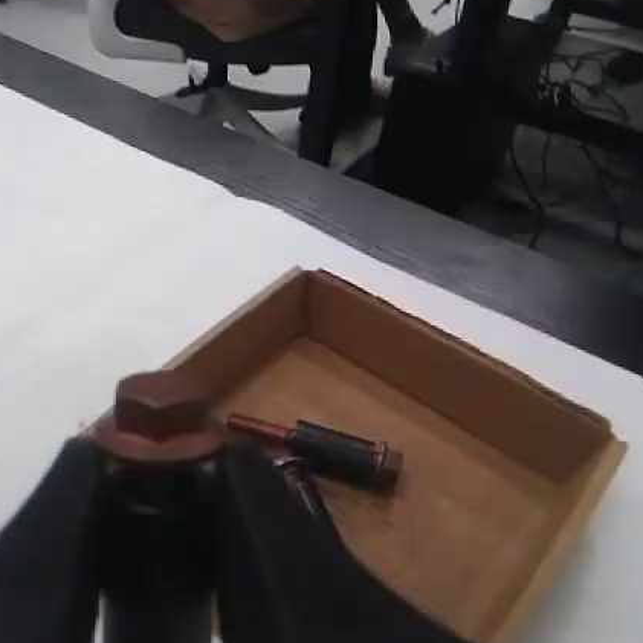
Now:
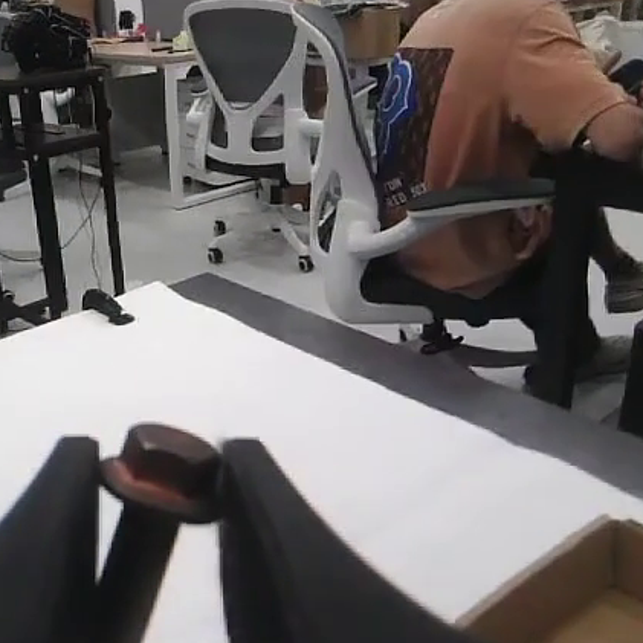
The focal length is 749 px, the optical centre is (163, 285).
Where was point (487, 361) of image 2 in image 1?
[263, 104]
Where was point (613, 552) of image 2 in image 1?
[303, 301]
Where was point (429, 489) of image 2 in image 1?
[144, 248]
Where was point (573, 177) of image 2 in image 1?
out of view
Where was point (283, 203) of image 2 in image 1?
out of view
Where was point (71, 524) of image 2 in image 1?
on the gripper
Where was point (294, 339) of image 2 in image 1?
[25, 87]
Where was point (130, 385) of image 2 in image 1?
out of view
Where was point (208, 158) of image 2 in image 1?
out of view
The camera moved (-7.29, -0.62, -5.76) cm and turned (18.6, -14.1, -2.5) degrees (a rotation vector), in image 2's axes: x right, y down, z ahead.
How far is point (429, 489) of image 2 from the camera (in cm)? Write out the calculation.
Same point in image 1: (144, 248)
Lens distortion: small
Without the rotation = (144, 248) rotated by (-18.6, 14.1, 2.5) degrees = (332, 503)
Disparity in x = 332 − 429 = -97 px
Pixels from centre = 332 − 163 = 169 px
Depth = (focal length × move right − pixels from centre × move ahead) / disparity = (749 × (-7.29) − 169 × (-5.76)) / (-97) = (-5460.21 − (-973.44)) / (-97) = -4486.77 / (-97) = 46.3 cm
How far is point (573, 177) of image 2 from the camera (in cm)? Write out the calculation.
Same point in image 1: out of view, so can't triangulate
Estimated depth ≈ 118.3 cm
